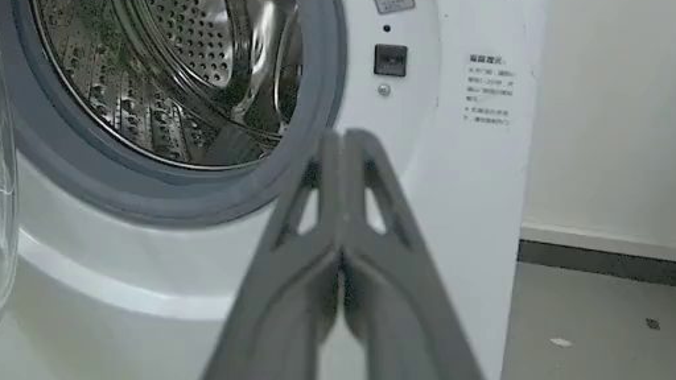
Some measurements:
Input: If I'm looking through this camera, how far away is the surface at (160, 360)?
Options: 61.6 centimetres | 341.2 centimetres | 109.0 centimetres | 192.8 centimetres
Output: 61.6 centimetres
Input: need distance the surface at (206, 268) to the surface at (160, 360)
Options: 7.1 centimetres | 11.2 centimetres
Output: 11.2 centimetres
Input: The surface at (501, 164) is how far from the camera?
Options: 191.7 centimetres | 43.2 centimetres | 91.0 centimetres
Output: 43.2 centimetres
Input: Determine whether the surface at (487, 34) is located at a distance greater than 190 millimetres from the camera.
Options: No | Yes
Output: Yes
